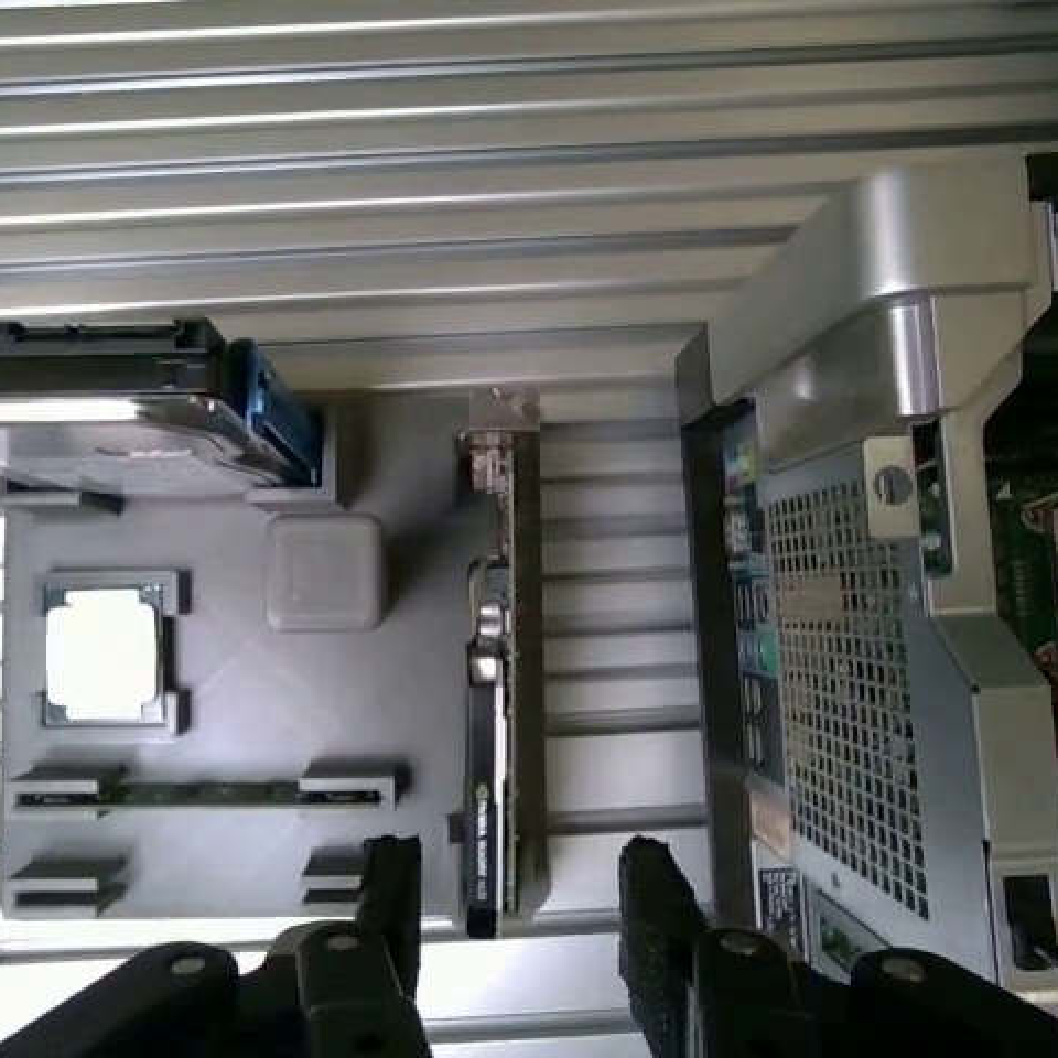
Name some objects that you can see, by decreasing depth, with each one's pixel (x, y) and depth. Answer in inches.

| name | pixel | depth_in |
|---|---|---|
| gray plastic tray | [265, 704] | 13.6 |
| CPU processor | [109, 646] | 13.0 |

